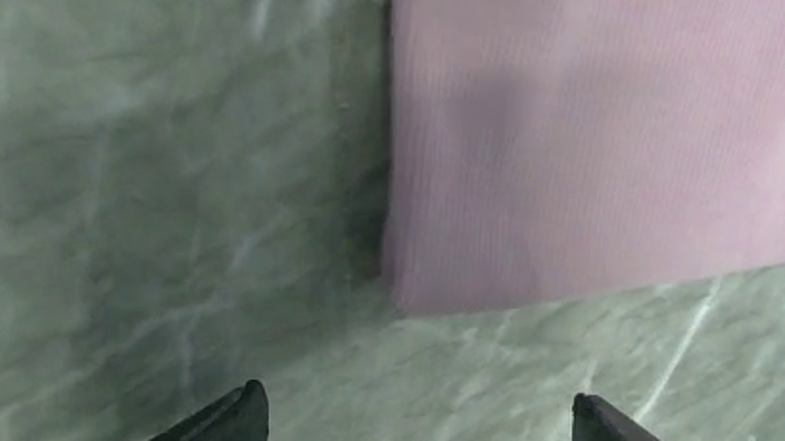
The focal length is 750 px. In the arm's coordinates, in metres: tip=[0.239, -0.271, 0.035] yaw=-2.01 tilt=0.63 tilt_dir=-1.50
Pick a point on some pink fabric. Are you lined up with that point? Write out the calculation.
Pink fabric: pixel (703, 64)
Spot straight below the gripper: (359, 343)
Gap right in the image ≈ 0.072 m
Gap up in the image ≈ 0.056 m
Image right, in the arm's axes = (cos(yaw), sin(yaw)) = (cos(-2.01), sin(-2.01)) = (-0.425, -0.905)
Image up, in the arm's axes = (-sin(yaw), cos(yaw)) = (0.905, -0.425)
Move = gap right × image right + gap up × image up = 0.072 × (-0.425, -0.905) + 0.056 × (0.905, -0.425) = (0.020, -0.089) m
Target = tip + move = (0.239, -0.271) + (0.020, -0.089) = (0.259, -0.360) m
Distance to move = √(0.020² + (-0.089)²) = 0.091 m
Lined up (within 0.02 m)? 0.091 ≥ 0.02, so no
